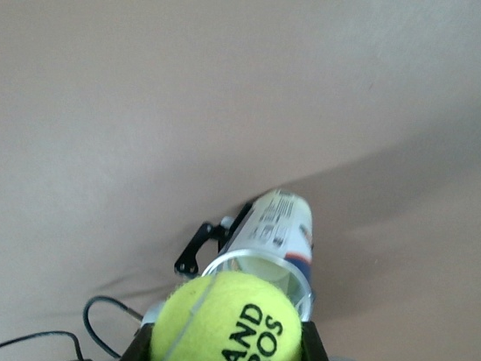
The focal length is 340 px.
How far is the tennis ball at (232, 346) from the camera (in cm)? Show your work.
Physical size ≈ 6.0 cm
Opposite edges: (150, 346), (300, 346)
Size in the image = 300 − 150 = 150 px
Depth = focal length × physical size / size in the image = 340 × 6.0 / 150 = 13.6 cm
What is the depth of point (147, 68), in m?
0.382
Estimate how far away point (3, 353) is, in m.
0.549
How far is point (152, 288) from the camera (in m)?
0.470
